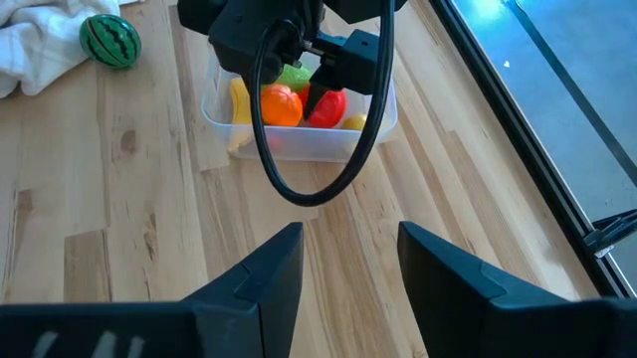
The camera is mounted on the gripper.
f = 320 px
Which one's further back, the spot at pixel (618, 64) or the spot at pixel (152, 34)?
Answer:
spot at pixel (618, 64)
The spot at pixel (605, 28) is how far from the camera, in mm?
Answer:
1893
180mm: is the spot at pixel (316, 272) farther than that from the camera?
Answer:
Yes
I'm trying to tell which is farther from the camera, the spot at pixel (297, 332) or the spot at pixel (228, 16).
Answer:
spot at pixel (297, 332)
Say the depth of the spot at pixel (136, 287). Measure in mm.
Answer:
313
